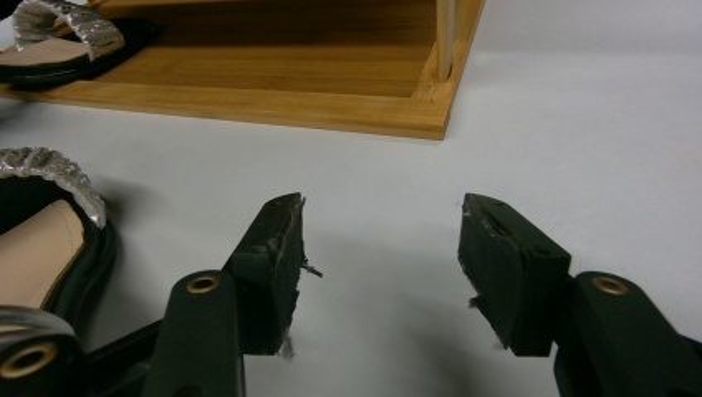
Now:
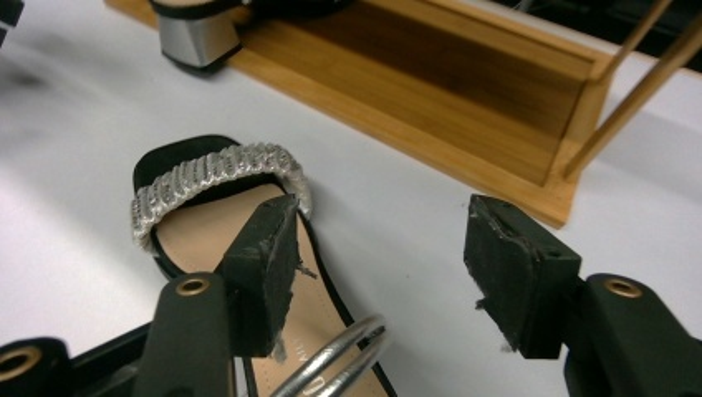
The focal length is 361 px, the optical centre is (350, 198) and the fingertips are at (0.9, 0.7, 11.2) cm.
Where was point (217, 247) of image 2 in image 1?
out of view
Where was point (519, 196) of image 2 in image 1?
[379, 114]
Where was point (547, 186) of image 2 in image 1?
[415, 94]
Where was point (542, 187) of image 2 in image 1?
[409, 97]
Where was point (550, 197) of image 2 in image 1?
[420, 104]
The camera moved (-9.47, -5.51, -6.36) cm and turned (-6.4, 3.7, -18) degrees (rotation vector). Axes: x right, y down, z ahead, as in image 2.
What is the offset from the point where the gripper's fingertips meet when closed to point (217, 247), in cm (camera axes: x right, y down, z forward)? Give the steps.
Same point in image 1: out of view, so can't triangulate
Depth by eye ≈ 20.2 cm
Right of the camera = (x - centre x) · depth / focal length = (217 - 350) · 20.2 / 361 = -7.4 cm
Down from the camera = (y - centre y) · depth / focal length = (247 - 198) · 20.2 / 361 = 2.7 cm
Offset = (right, down, depth) - fingertips = (-7.4, 2.7, 20.2) - (0.9, 0.7, 11.2) = (-8.3, 2.0, 9.0) cm
Between the fingers? no
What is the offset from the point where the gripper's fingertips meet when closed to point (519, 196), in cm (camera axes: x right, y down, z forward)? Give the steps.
Same point in image 1: (379, 114)
Lens distortion: small
Corrected for the turn = (379, 114) rotated by (6.4, -3.7, 18) degrees = (388, 81)
Disparity in x = 388 - 519 = -131 px
Pixels from centre = 388 - 350 = 38 px
Depth = (focal length · move right - pixels from centre · move ahead) / disparity = (361 · (-9.47) - 38 · (-6.36)) / (-131) = (-3418.67 - (-241.68)) / (-131) = -3176.99 / (-131) = 24.3 cm
Right of the camera = (x - centre x) · depth / focal length = (519 - 350) · 24.3 / 361 = 11.4 cm
Down from the camera = (y - centre y) · depth / focal length = (196 - 198) · 24.3 / 361 = -0.1 cm
Offset = (right, down, depth) - fingertips = (11.4, -0.1, 24.3) - (0.9, 0.7, 11.2) = (10.5, -0.8, 13.1) cm
Between the fingers? no
